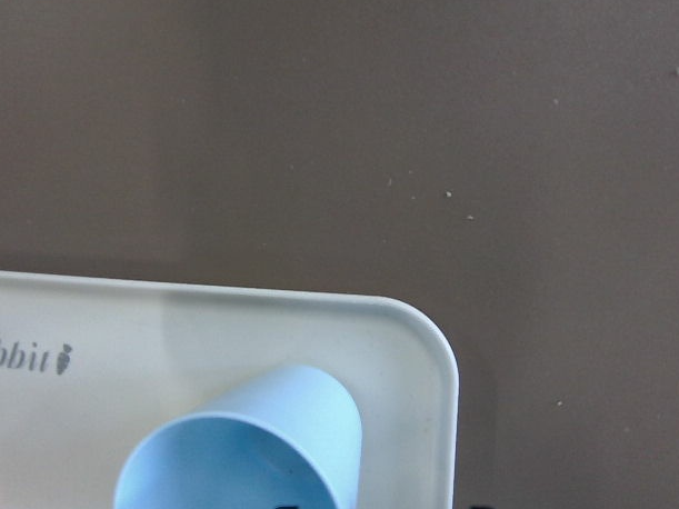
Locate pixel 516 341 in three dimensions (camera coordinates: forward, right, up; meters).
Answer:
(0.214, 0.073, -0.036)

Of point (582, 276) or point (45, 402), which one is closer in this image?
point (582, 276)

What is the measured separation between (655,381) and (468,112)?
13.1 cm

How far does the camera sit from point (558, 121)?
0.20 meters

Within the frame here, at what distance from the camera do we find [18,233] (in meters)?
0.26

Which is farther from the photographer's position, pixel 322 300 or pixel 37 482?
pixel 37 482

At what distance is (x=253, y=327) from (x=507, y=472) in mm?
127

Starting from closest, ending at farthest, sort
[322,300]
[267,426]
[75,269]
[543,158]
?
1. [267,426]
2. [543,158]
3. [322,300]
4. [75,269]

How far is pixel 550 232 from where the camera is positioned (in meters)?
0.21

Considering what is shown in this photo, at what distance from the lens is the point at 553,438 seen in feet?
0.70

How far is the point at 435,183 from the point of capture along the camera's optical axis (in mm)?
215

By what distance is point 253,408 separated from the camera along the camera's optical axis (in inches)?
6.67

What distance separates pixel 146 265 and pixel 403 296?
124 mm

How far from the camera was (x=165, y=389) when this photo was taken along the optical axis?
0.25m

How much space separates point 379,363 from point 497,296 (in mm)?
58

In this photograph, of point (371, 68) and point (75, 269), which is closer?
point (371, 68)

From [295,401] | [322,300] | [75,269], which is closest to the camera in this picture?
[295,401]

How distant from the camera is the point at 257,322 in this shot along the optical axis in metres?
0.24

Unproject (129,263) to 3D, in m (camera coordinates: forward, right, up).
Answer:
(0.250, -0.102, -0.005)

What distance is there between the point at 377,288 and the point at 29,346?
0.606 feet

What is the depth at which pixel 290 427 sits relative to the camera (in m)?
0.16

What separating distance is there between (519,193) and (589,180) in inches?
1.05

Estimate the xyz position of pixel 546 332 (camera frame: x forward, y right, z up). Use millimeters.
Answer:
(211, 85, -32)
